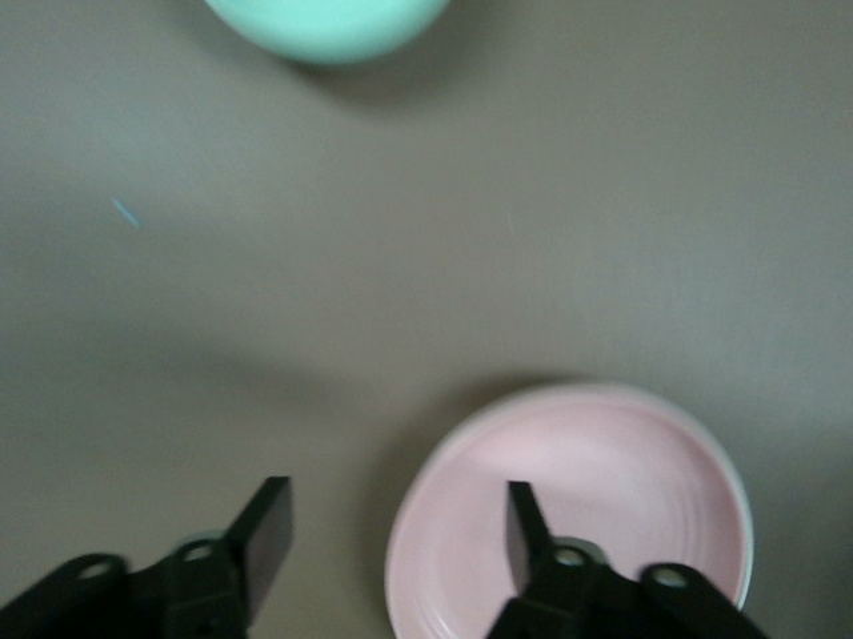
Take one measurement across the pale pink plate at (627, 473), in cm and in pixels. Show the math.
Physical size ≈ 17.9 cm
Edge pixels: (393, 528), (740, 484)
Size in pixels = √((740 - 393)² + (528 - 484)²) = 350 px
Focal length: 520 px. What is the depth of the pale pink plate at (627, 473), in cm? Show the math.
Distance from the camera = focal length × physical size / size in pixels = 520 × 17.9 / 350 = 26.6 cm
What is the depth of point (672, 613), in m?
0.093
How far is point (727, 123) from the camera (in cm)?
27.6
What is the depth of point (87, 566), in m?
0.103
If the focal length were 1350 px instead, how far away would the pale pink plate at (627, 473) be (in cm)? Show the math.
Distance from the camera = focal length × physical size / size in pixels = 1350 × 17.9 / 350 = 69.0 cm
